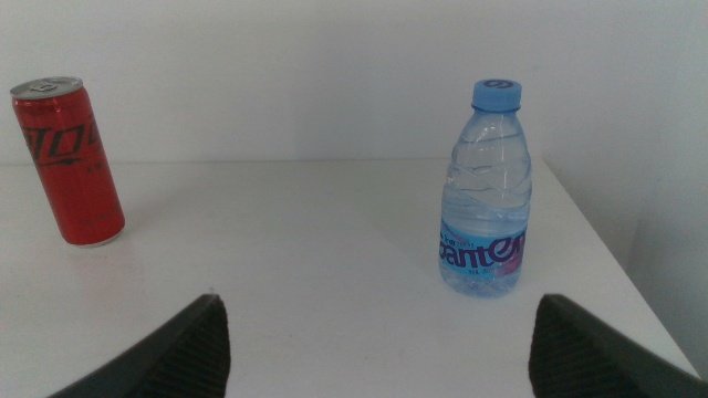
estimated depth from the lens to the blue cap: 33.6 cm
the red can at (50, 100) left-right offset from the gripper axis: 25.1 cm left
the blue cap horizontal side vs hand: right
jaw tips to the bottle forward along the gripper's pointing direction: 24.4 cm
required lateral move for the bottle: right
